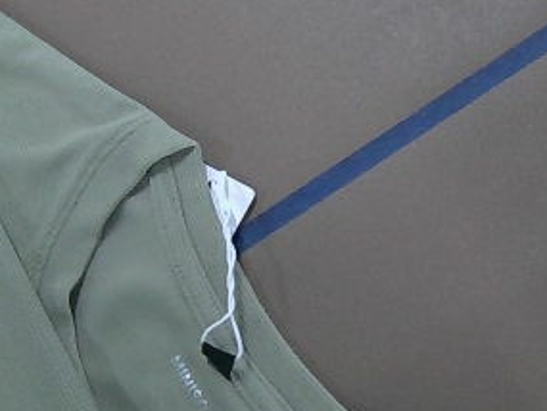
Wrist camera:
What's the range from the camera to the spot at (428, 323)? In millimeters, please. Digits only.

336

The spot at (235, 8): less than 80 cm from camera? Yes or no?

Yes

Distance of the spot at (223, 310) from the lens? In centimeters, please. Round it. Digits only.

36

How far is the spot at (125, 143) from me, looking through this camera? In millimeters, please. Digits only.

397

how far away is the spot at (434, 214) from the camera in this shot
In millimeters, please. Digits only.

348

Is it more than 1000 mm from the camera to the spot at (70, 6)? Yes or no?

No

